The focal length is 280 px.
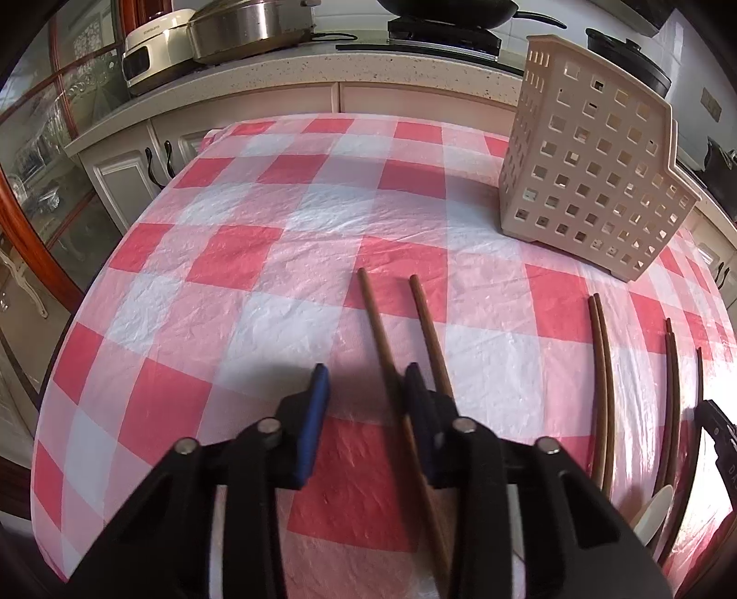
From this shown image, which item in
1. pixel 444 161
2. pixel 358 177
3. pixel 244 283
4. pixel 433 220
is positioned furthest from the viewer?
pixel 444 161

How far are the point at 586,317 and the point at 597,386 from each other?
0.050 metres

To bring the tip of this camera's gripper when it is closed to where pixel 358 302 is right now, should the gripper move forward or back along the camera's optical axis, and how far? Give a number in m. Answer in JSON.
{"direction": "forward", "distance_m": 0.024}

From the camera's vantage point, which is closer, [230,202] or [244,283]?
[244,283]

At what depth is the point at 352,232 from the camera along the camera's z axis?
186 mm

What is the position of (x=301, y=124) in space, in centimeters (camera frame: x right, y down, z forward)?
(-8.5, -23.1, 30.9)

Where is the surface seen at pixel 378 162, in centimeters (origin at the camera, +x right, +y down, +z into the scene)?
(1.1, -13.0, 24.2)

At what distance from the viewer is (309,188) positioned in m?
0.217

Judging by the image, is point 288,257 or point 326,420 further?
point 288,257

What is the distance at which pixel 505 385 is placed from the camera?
12.7cm

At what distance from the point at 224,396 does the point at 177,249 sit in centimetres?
12.9

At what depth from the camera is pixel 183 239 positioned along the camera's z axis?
0.188 metres

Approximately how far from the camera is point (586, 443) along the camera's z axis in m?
0.104

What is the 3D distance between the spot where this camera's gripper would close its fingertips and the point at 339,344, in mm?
22

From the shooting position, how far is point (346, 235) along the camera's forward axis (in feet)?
0.605

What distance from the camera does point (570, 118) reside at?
0.101 meters

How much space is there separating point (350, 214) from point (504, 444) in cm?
17.2

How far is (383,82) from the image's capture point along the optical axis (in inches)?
10.86

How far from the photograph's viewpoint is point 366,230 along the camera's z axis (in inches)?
7.37

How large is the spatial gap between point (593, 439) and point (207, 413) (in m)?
0.203

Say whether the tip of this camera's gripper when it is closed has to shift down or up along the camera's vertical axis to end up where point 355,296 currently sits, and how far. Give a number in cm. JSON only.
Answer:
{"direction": "up", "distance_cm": 3.9}

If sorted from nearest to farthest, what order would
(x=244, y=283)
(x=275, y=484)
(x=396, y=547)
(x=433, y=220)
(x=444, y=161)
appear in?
(x=275, y=484) → (x=396, y=547) → (x=244, y=283) → (x=433, y=220) → (x=444, y=161)

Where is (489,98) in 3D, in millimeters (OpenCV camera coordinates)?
(148, -249, 256)

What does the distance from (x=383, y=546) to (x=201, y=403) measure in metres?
0.109

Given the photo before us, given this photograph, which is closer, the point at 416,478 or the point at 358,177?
the point at 416,478

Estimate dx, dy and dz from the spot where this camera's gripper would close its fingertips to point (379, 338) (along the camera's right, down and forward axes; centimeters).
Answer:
(0.6, -1.7, 1.1)

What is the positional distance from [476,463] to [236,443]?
6.6 centimetres
